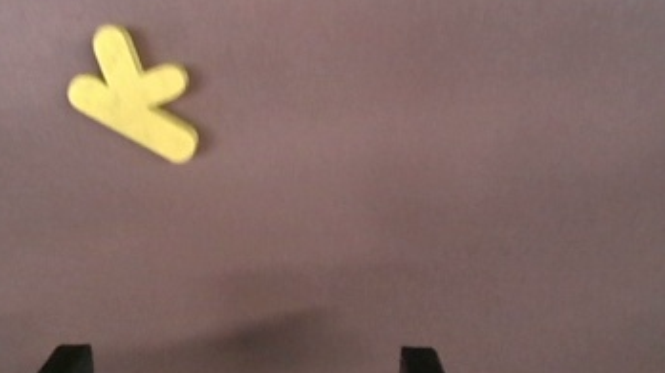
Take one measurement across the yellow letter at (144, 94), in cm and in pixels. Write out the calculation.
Physical span ≈ 1.9 cm
Edge pixels: (122, 134), (160, 66)
Span in the image = √((160 - 122)² + (134 - 66)²) = 78 px
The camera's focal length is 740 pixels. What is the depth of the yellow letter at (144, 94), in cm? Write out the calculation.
Depth = focal length · physical span / span in the image = 740 · 1.9 / 78 = 18.0 cm
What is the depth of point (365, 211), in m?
0.192
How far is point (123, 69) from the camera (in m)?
0.178
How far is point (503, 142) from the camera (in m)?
0.189
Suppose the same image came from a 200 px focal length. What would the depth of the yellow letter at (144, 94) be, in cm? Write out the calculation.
Depth = focal length · physical span / span in the image = 200 · 1.9 / 78 = 4.9 cm
